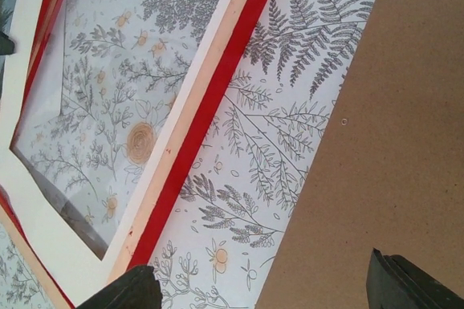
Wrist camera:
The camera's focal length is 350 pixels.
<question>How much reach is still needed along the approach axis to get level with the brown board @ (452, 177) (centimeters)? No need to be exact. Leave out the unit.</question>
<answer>9</answer>
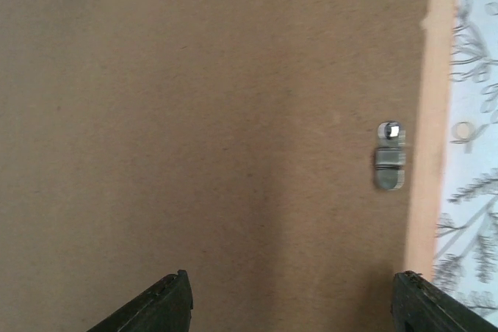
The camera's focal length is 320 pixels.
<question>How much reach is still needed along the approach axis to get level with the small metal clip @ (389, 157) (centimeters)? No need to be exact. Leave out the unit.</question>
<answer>3</answer>
